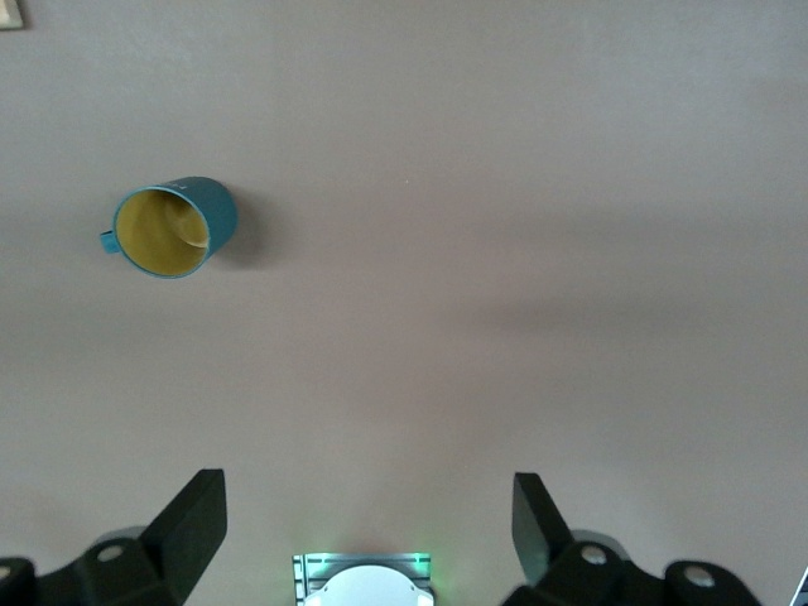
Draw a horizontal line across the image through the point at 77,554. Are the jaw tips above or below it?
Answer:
above
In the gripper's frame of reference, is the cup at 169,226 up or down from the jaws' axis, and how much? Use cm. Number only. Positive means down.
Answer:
-10.1
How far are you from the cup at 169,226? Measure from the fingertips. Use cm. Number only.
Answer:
44.4
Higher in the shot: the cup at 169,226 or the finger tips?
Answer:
the cup at 169,226
